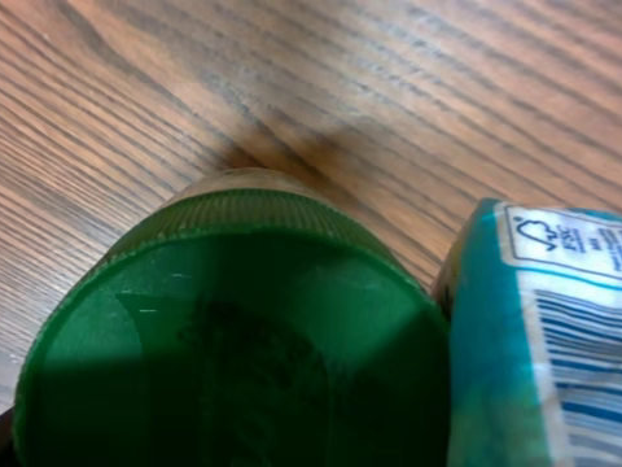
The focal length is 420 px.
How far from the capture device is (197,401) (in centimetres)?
6.9

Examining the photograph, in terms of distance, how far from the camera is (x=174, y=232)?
0.065 metres

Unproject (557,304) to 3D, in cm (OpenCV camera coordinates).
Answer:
(3.8, 1.1, 6.7)

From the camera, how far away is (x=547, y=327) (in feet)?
0.211

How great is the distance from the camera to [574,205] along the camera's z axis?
6.82 inches

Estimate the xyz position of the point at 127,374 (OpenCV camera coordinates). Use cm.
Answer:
(-3.0, 2.3, 6.6)

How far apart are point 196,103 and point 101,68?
36 millimetres

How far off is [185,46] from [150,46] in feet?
0.041

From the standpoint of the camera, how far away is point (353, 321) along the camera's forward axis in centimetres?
7.1

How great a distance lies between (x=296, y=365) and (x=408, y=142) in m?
0.114

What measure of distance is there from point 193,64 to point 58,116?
5.6cm

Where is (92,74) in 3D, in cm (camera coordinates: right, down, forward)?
(-8.0, -5.8, 14.7)

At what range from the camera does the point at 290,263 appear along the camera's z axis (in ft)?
0.221

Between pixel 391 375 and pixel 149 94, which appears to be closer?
pixel 391 375

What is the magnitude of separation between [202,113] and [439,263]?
11.3cm

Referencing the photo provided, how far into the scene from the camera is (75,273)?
17.4cm

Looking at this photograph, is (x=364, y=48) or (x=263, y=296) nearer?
(x=263, y=296)

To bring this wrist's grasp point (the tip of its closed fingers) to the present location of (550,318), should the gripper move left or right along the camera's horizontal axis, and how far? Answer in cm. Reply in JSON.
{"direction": "right", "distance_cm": 4.4}

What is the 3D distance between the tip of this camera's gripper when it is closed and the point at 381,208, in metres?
0.095

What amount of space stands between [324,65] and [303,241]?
0.104 metres

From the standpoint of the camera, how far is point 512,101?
0.158m

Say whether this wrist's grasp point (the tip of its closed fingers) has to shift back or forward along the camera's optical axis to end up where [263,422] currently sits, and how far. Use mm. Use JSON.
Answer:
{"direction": "back", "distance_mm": 24}

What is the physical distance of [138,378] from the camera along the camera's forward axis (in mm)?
66

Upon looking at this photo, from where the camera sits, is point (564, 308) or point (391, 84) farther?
point (391, 84)

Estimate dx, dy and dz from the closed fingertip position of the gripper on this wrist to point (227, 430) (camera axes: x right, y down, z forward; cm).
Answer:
(-0.5, -0.1, -2.5)
